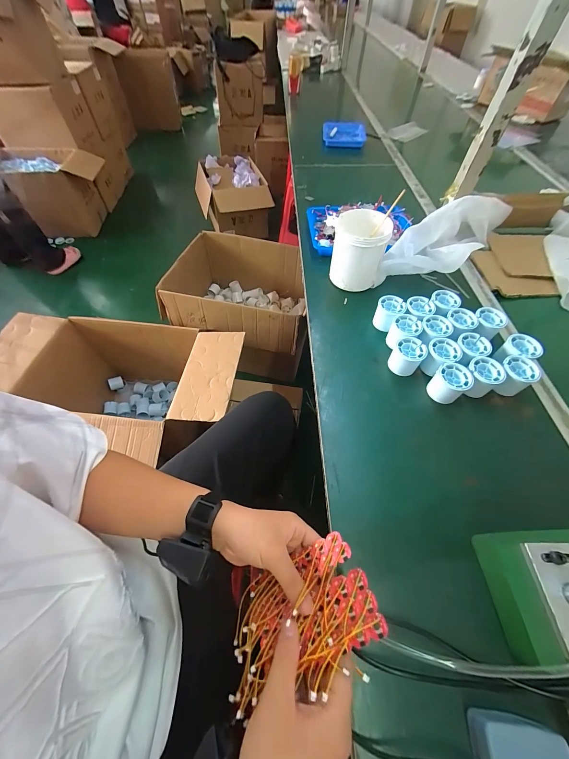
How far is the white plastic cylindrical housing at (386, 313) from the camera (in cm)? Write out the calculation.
Endpoints: (394, 295), (382, 332)
Physical span ~ 7.9 cm
Apparent span = sqrt((394 - 382)**2 + (332 - 295)**2) = 39 px
Focal length ~ 280 px
Distance from the camera = focal length * physical span / apparent span = 280 * 7.9 / 39 = 56.7 cm
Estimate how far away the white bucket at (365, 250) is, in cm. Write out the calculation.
Endpoints: (361, 208), (361, 291)
Physical span ~ 18.3 cm
Apparent span = 291 - 208 = 83 px
Distance from the camera = focal length * physical span / apparent span = 280 * 18.3 / 83 = 61.7 cm
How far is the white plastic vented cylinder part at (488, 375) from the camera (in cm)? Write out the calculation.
Endpoints: (468, 369), (504, 370)
Physical span ~ 6.3 cm
Apparent span = sqrt((504 - 468)**2 + (370 - 369)**2) = 36 px
Distance from the camera = focal length * physical span / apparent span = 280 * 6.3 / 36 = 49.0 cm
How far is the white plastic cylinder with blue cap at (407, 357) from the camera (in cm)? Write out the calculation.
Endpoints: (419, 339), (393, 373)
Physical span ~ 7.9 cm
Apparent span = sqrt((419 - 393)**2 + (373 - 339)**2) = 43 px
Distance from the camera = focal length * physical span / apparent span = 280 * 7.9 / 43 = 51.4 cm
